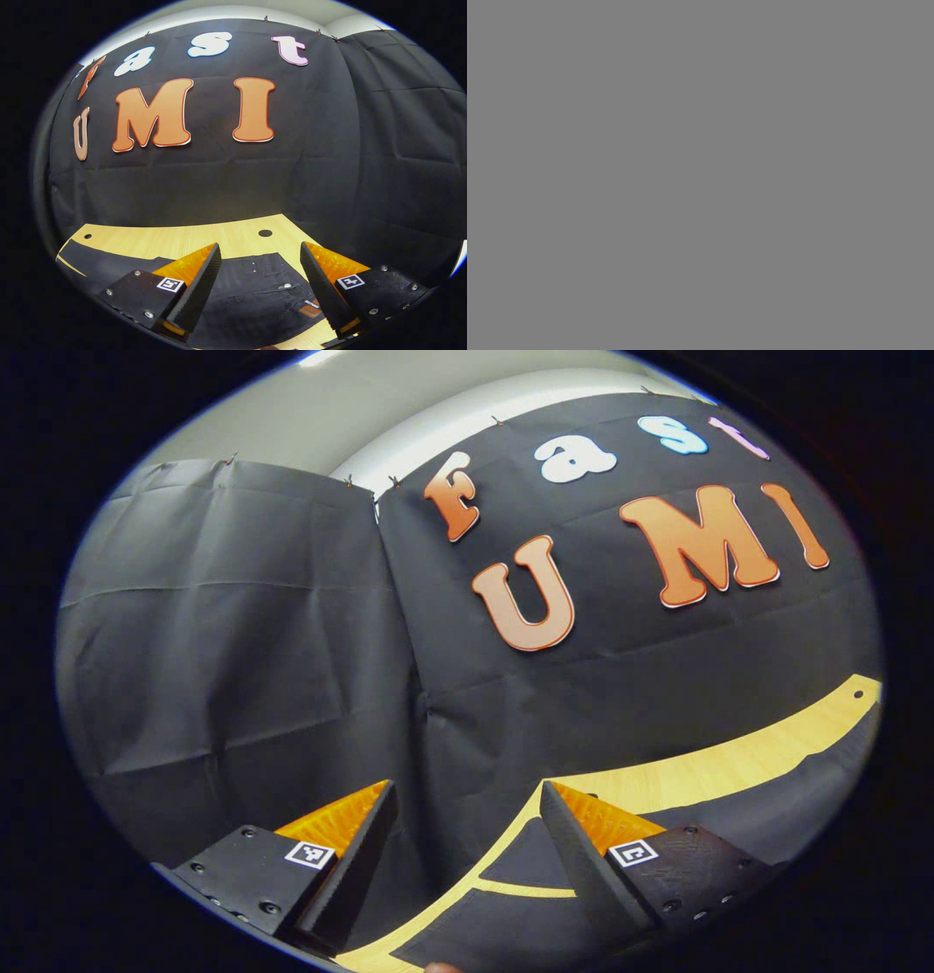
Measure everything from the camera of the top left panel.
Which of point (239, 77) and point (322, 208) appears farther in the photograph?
point (322, 208)

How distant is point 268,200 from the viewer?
659mm

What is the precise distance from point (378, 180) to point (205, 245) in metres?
0.756

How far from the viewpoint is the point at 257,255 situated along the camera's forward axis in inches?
15.82

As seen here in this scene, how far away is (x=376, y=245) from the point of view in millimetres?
453

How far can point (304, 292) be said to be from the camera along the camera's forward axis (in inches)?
8.58

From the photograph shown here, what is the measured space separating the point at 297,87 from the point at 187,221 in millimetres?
793

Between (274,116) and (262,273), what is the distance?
58.6 centimetres

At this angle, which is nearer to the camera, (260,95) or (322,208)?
(260,95)

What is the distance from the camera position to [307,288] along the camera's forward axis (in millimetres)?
235

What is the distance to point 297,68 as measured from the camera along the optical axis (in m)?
0.485

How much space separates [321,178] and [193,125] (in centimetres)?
60.7

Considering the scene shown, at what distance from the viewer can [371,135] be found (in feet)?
1.444

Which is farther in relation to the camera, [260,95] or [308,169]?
[308,169]

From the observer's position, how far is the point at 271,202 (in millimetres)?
668

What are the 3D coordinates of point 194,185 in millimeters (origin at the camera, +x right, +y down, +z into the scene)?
(-148, 44, 575)

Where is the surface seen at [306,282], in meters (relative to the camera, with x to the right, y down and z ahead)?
(0.161, 0.294, 0.257)

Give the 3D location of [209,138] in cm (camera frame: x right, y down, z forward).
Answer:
(-8.7, -14.3, 53.0)

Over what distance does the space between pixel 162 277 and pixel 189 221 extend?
0.584 metres

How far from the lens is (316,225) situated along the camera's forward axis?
721mm

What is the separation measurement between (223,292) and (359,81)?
926 millimetres
